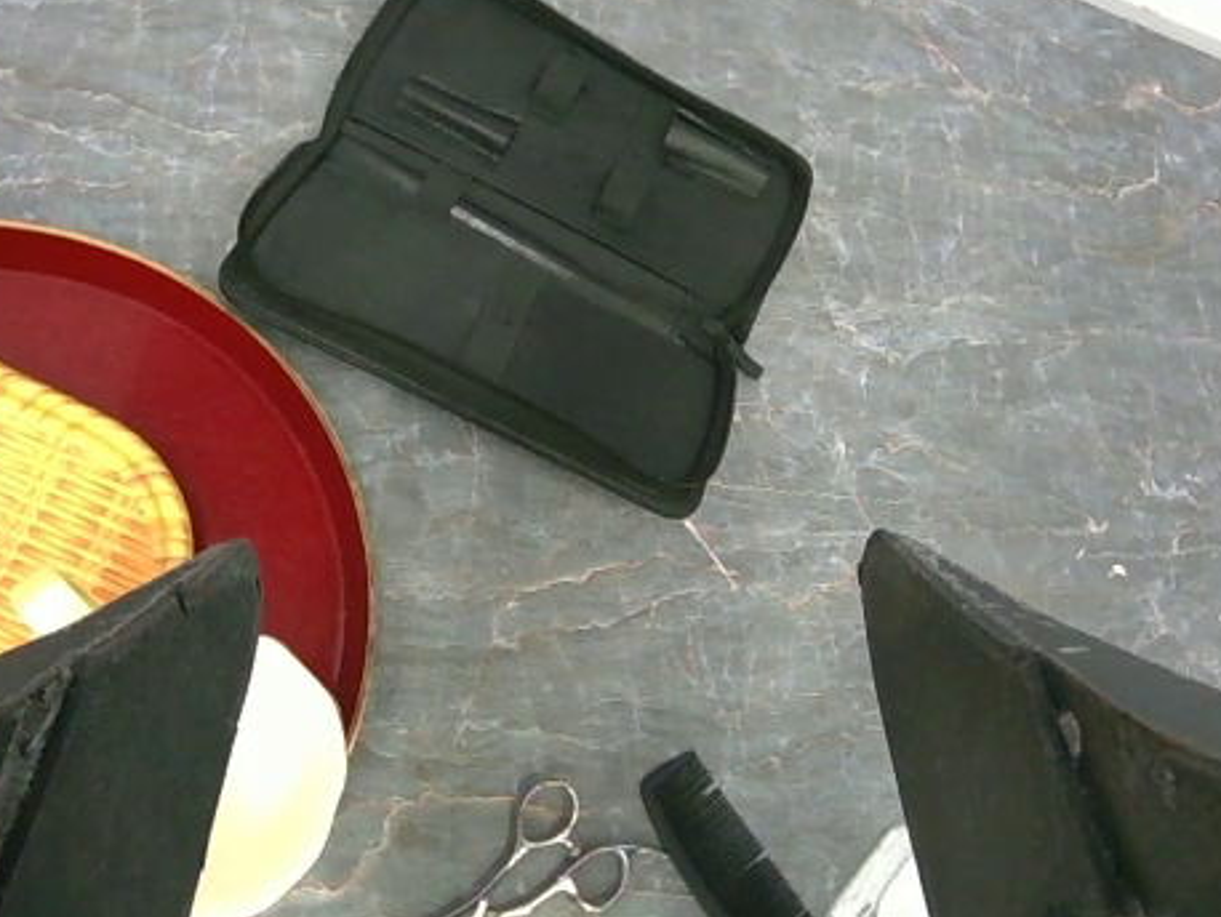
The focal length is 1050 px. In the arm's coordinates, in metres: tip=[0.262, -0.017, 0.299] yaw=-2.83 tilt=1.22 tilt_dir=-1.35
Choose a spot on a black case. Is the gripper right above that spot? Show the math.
Black case: at (518, 225)
Going straight down, the gripper lands at: (382, 710)
Offset right in the picture: about 0.047 m
Offset up in the picture: about 0.216 m
Picture right, in the arm's axes = (cos(yaw), sin(yaw)) = (cos(-2.83), sin(-2.83)) = (-0.952, -0.307)
Picture up, in the arm's axes = (-sin(yaw), cos(yaw)) = (0.307, -0.952)
Move = offset right * picture right + offset up * picture up = 0.047 * (-0.952, -0.307) + 0.216 * (0.307, -0.952) = (0.022, -0.220) m
Target = tip + move = (0.262, -0.017) + (0.022, -0.220) = (0.284, -0.237) m
Length of the move = sqrt(0.022^2 + (-0.220)^2) = 0.221 m
Lined up (within 0.02 m)? 0.221 >= 0.02, so no
